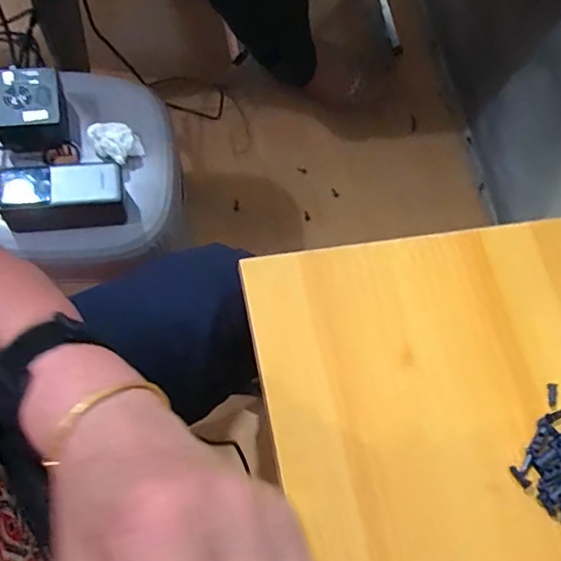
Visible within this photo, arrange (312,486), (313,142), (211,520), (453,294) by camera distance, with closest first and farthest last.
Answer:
1. (211,520)
2. (312,486)
3. (453,294)
4. (313,142)

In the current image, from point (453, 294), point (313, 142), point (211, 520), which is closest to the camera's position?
point (211, 520)

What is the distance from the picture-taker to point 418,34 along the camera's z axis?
51.16 inches

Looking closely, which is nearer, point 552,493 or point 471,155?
point 552,493

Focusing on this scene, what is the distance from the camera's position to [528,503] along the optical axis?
1.192 feet

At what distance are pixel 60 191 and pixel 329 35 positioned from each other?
79.7 centimetres

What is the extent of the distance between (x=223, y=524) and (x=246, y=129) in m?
0.902

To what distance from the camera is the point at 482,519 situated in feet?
1.170

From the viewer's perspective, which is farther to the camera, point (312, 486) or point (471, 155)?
point (471, 155)

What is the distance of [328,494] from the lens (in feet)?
1.130

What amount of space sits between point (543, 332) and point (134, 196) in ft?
1.449

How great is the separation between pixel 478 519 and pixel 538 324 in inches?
5.85

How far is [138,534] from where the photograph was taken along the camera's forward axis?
0.136 meters

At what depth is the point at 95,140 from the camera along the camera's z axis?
593 mm

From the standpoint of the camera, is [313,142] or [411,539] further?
[313,142]

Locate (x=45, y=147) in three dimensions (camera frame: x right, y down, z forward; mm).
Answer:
(-259, -146, 583)

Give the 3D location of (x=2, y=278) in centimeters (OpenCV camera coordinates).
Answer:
(-14.1, -0.1, 26.5)

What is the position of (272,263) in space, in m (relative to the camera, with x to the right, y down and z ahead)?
(-0.006, -0.012, 0.391)

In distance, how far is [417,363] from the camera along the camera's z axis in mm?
384

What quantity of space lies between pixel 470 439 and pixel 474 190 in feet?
2.352

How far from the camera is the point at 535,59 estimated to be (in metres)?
0.889

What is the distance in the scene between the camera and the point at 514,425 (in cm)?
38.1

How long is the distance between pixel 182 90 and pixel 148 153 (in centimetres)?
38.9
